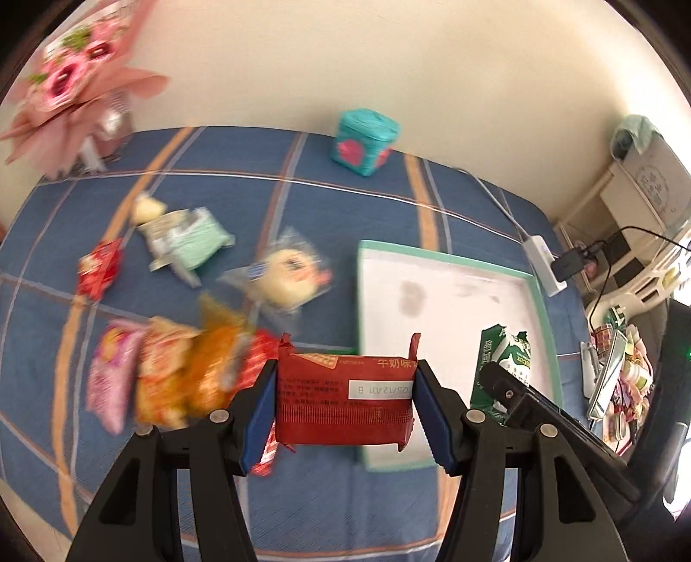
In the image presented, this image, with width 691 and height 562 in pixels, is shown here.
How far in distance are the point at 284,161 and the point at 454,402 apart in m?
0.39

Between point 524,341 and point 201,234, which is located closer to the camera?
point 524,341

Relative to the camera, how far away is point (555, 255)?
451mm

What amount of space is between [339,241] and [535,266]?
14.59 inches

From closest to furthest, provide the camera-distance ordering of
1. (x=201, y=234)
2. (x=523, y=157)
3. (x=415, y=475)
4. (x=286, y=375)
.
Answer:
(x=286, y=375) < (x=415, y=475) < (x=201, y=234) < (x=523, y=157)

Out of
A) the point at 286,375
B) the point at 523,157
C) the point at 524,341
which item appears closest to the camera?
the point at 286,375

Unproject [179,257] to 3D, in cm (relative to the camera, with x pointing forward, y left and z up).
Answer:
(22.5, 16.3, 3.9)

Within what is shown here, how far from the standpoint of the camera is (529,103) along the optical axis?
1.002 ft

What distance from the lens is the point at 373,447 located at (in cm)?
21.7

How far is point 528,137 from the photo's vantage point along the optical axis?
37.1 centimetres

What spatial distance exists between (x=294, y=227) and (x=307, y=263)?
0.08 m

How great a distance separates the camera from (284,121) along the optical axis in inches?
15.45

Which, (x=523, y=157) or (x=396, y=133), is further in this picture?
(x=523, y=157)

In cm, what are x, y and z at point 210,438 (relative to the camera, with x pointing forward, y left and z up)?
(6.5, 4.1, -4.3)

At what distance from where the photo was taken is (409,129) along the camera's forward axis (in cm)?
40.9

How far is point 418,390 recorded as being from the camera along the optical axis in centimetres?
10.4

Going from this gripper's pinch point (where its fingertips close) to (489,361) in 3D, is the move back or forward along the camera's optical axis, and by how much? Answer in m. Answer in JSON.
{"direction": "forward", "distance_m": 0.040}

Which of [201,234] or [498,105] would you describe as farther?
[498,105]

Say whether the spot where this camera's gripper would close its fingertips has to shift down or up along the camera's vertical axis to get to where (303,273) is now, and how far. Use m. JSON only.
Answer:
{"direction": "up", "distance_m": 0.056}

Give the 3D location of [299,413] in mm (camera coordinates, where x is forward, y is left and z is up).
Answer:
(101, 19, -48)

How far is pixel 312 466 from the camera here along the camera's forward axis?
0.653 ft

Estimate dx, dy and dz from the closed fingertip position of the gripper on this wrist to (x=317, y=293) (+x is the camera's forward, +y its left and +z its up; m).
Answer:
(0.132, 0.027, 0.038)

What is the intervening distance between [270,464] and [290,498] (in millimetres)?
37

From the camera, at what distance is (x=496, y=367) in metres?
0.15

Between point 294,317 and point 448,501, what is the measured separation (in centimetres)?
25.6

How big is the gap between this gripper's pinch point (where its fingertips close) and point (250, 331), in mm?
113

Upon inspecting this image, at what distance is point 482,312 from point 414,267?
0.367 ft
